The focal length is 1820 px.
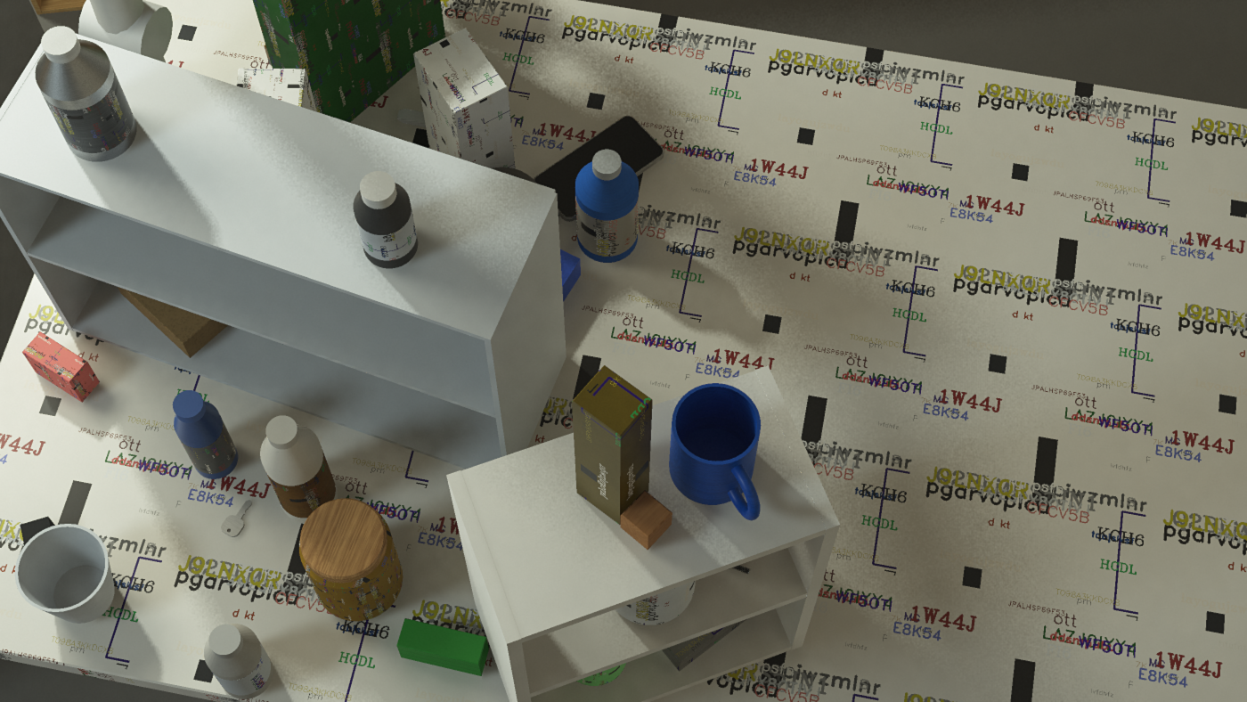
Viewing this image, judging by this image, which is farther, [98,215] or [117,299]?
[117,299]

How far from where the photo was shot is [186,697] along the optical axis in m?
2.42

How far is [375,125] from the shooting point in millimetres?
2100

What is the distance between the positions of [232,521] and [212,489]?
4.4cm

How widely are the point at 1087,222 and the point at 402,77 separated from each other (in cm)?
80.2

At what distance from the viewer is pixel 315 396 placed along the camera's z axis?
6.374 feet

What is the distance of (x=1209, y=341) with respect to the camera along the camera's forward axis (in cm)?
198.2

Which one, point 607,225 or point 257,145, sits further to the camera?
point 607,225

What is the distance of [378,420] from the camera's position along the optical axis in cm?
193.1

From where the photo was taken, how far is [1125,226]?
2045 mm

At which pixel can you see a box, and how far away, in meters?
[61, 366], 1.907 meters

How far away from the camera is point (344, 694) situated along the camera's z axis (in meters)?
1.81

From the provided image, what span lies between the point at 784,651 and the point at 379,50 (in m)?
0.81

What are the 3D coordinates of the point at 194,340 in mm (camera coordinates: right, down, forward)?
(-457, -11, 1944)

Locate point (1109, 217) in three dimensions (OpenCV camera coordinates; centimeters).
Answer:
(54.6, -15.0, 205.0)

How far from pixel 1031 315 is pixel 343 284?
78.9 cm

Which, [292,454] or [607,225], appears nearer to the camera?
[292,454]

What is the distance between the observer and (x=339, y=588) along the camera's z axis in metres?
1.74
